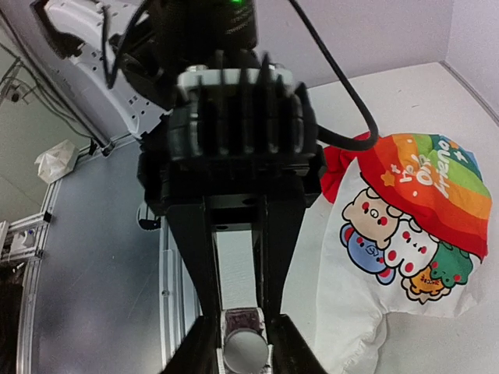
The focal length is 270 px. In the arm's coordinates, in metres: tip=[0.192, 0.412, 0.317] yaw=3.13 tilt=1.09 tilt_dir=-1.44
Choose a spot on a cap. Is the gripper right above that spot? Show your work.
Cap: pixel (243, 354)
Spot straight below the gripper: (260, 325)
Gap right in the picture ≈ -0.003 m
Gap up in the picture ≈ -0.013 m
Picture right, in the arm's axes = (cos(yaw), sin(yaw)) = (cos(3.13), sin(3.13)) = (-1.000, 0.012)
Picture up, in the arm's axes = (-sin(yaw), cos(yaw)) = (-0.012, -1.000)
Move = gap right × picture right + gap up × picture up = -0.003 × (-1.000, 0.012) + (-0.013) × (-0.012, -1.000) = (0.003, 0.013) m
Target = tip + move = (0.192, 0.412) + (0.003, 0.013) = (0.195, 0.425) m
Distance to move = √(0.003² + 0.013²) = 0.013 m
Lined up (within 0.02 m)? 0.013 < 0.02, so yes
